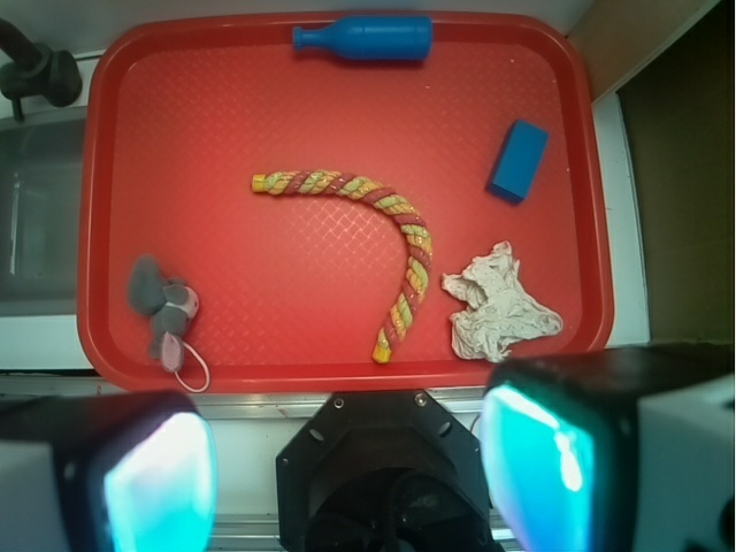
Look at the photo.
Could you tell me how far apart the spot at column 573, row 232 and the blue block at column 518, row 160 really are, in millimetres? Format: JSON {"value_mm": 74}
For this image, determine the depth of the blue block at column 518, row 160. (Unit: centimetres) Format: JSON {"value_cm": 29.1}
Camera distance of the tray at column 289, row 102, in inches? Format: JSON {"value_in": 11.9}
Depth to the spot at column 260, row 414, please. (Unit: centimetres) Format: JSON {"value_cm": 29.0}
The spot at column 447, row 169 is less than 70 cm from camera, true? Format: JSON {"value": true}
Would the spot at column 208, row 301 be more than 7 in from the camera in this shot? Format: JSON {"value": true}
